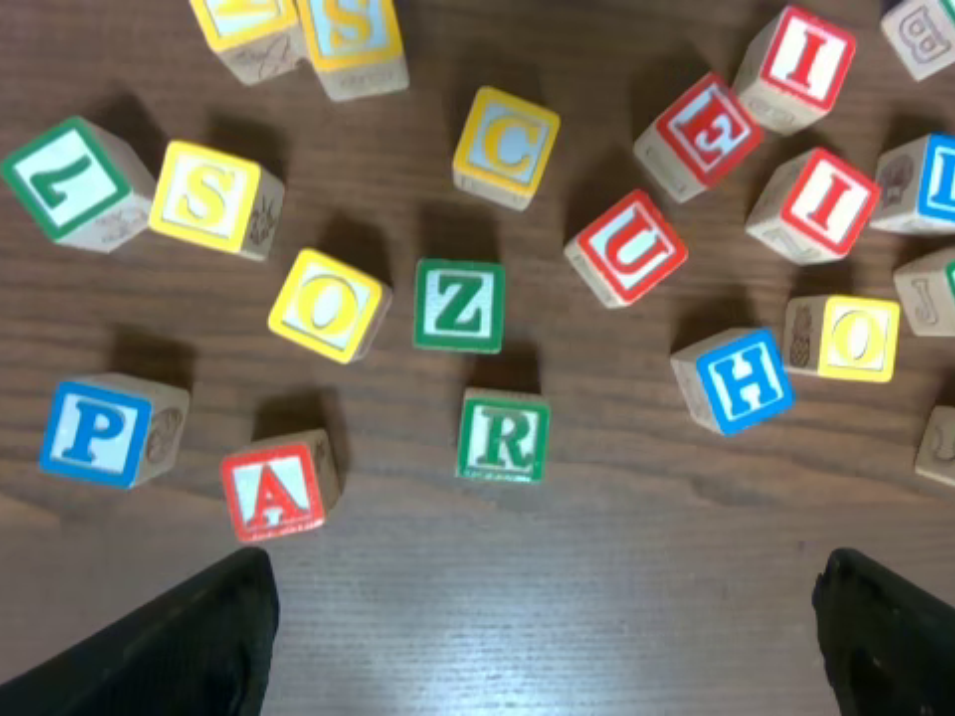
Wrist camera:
Question: down or up in the image to bring the gripper closer to the yellow cube at column 512, row 128?
[a] up [b] down
Answer: a

Question: Direction check: does moving the yellow cube at column 512, row 128 to the blue-lettered cube at column 114, row 426 mean going left or right in the image?
[a] right [b] left
Answer: b

Question: For moving the yellow cube at column 512, row 128 to the blue-lettered cube at column 114, row 426, state the direction in the image: up or down.
[a] down [b] up
Answer: a

